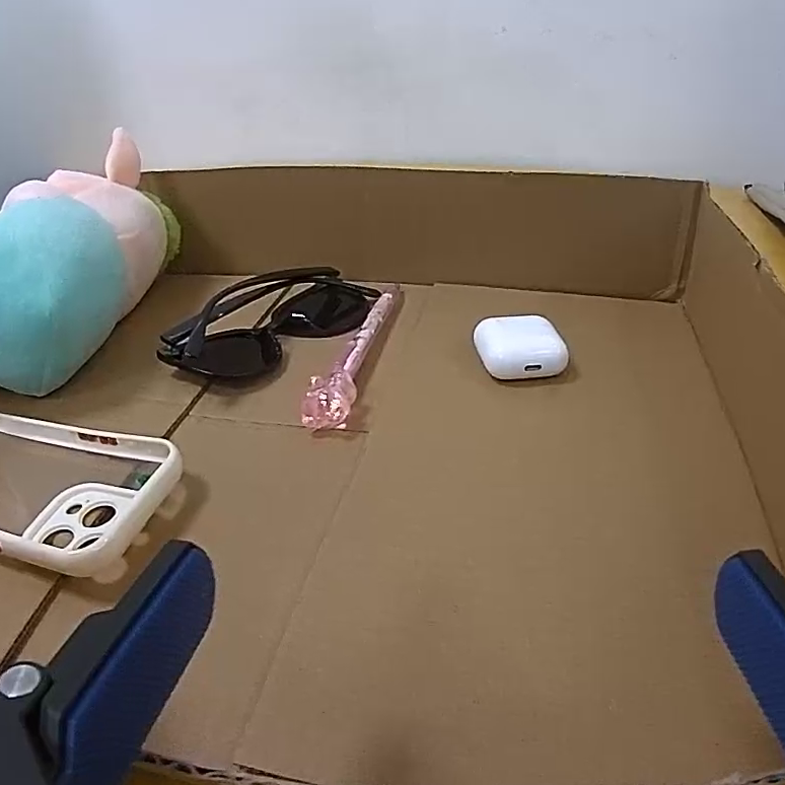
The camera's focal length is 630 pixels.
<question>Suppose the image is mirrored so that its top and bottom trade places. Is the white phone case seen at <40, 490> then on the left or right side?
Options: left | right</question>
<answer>left</answer>
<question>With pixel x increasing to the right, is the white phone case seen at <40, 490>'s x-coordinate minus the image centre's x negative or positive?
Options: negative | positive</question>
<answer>negative</answer>
